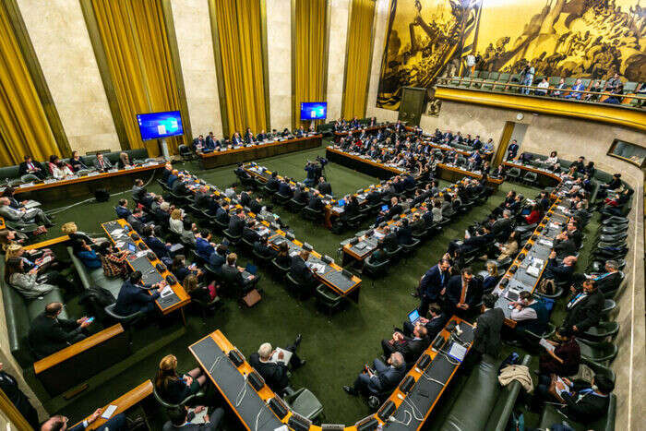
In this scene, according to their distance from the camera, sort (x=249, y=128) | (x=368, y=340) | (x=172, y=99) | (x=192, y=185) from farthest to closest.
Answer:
(x=249, y=128) > (x=172, y=99) > (x=192, y=185) > (x=368, y=340)

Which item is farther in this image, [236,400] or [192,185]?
[192,185]

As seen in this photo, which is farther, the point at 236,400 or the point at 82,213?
the point at 82,213

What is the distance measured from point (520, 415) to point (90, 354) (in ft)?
20.2

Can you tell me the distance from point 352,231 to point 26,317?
23.7 ft

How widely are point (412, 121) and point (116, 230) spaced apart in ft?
60.2

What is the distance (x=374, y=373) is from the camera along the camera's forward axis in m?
4.39

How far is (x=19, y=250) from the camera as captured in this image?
4.92m

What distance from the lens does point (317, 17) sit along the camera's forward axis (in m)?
16.3

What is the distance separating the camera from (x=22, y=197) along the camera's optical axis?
336 inches

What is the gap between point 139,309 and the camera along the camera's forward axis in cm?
480

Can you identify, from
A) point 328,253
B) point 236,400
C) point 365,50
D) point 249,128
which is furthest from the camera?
point 365,50

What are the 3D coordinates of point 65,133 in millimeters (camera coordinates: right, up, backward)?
(-9634, 3079, -10508)

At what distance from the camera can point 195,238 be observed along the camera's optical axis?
6.73 meters

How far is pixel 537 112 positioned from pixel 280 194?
12645 mm

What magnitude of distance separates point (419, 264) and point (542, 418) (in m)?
4.05

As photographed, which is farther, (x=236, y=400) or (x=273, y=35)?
(x=273, y=35)

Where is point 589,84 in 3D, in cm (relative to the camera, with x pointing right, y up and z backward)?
(1172, 577, -1234)

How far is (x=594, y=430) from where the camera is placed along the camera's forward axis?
360 centimetres

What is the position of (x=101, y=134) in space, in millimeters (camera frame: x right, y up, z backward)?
(-8870, 3259, -11250)

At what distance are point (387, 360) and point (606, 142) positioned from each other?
14.1 m

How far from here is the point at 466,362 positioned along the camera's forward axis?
15.1ft

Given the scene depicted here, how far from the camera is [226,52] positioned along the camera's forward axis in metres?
13.5
